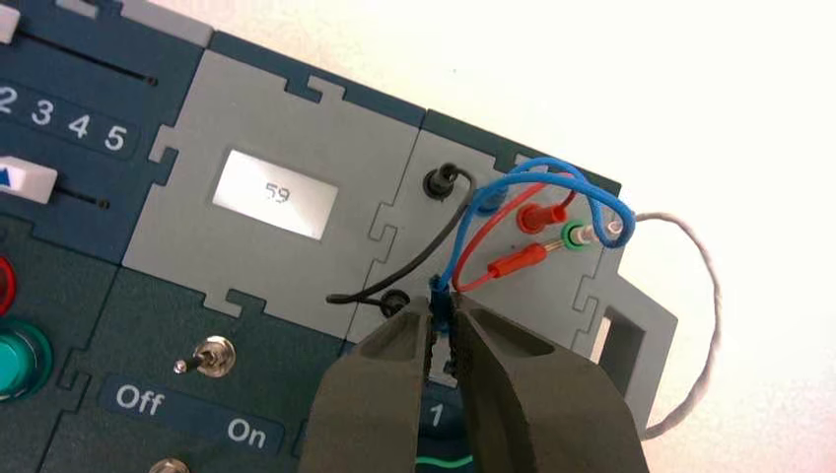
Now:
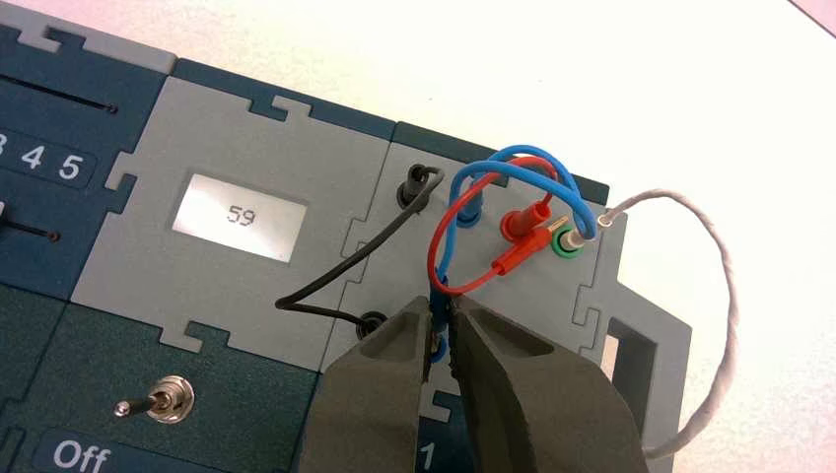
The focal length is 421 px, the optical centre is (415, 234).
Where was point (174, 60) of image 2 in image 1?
[210, 33]
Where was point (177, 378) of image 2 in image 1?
[221, 339]
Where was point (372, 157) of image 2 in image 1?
[401, 143]
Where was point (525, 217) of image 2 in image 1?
[542, 215]
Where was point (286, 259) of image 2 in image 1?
[318, 237]
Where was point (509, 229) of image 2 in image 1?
[525, 221]
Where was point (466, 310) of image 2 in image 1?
on the gripper
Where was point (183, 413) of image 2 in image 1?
[227, 369]
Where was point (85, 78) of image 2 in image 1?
[124, 47]
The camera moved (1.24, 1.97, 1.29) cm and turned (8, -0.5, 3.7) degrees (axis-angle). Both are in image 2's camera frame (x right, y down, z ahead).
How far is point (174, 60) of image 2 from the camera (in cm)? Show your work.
In image 1: (210, 33)
Lens distortion: small
With the camera's turn undone = (210, 33) rotated by (-8, 0.5, -3.7) degrees = (215, 114)
Shift in y = 114 − 60 = 54 px
Pixels from centre = 114 − 234 = -120 px
Depth = (focal length × move down − pixels from centre × move ahead) / shift = (421 × 1.97 − (-120) × 1.29) / 54 = (829.37 − (-154.8)) / 54 = 984.17 / 54 = 18.2 cm
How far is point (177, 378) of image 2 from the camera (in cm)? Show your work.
In image 1: (221, 339)
Lens distortion: small
With the camera's turn undone = (221, 339) rotated by (-8, 0.5, -3.7) degrees = (226, 417)
Shift in x = 226 − 177 = 49 px
Pixels from centre = 226 − 415 = -189 px
Depth = (focal length × move right − pixels from centre × move ahead) / shift = (421 × 1.24 − (-189) × 1.29) / 49 = (522.04 − (-243.81)) / 49 = 765.85 / 49 = 15.6 cm
